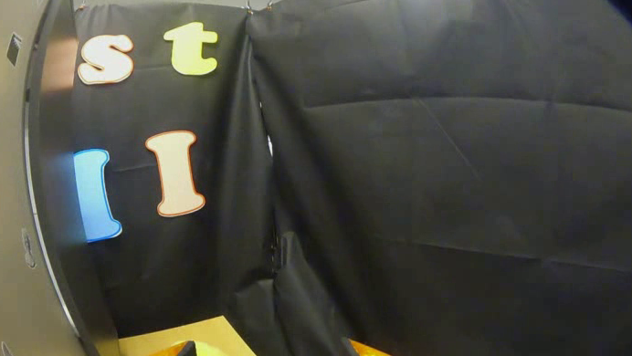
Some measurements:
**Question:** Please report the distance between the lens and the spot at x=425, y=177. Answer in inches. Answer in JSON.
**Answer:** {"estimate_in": 24.2}

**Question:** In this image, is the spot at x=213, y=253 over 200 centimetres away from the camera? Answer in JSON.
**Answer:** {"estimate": false}

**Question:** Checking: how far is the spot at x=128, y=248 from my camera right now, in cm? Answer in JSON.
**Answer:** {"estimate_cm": 72.4}

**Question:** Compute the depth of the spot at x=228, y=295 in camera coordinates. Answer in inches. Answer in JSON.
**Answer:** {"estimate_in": 36.3}

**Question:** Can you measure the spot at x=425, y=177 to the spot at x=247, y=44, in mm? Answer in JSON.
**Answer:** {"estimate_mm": 850}

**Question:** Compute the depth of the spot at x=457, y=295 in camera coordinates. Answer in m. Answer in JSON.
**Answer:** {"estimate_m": 0.552}

